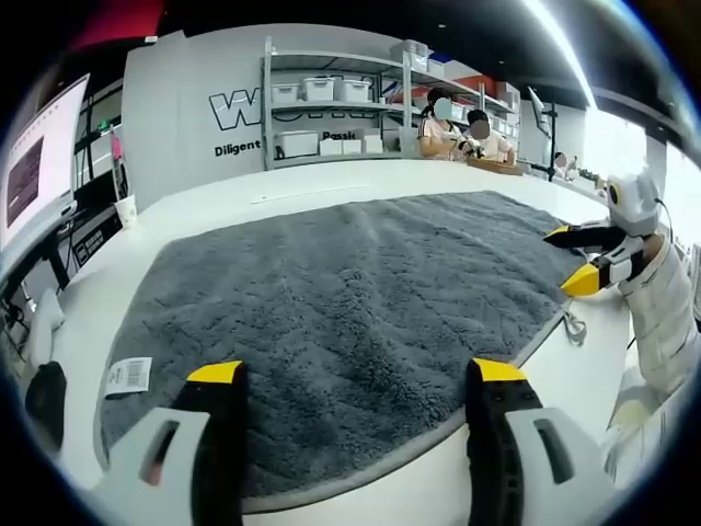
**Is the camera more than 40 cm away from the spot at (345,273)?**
No

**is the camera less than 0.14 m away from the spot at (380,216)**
No

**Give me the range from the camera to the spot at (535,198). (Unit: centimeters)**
51.6 cm

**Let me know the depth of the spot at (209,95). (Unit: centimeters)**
165.9 cm

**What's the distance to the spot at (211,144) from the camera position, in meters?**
1.951 m

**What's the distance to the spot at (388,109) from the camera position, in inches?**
82.9 in

